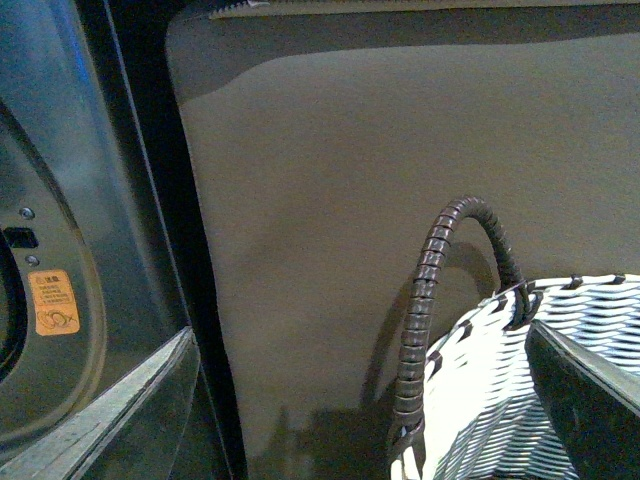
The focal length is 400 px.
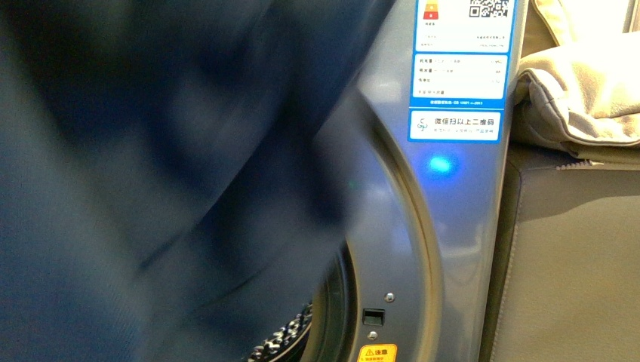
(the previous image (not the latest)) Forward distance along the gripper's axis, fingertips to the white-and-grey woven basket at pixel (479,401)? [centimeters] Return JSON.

{"estimate_cm": 12.1}

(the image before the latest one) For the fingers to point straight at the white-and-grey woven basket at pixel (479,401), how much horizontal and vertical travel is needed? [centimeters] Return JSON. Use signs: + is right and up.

{"right_cm": 11.0, "up_cm": -17.8}

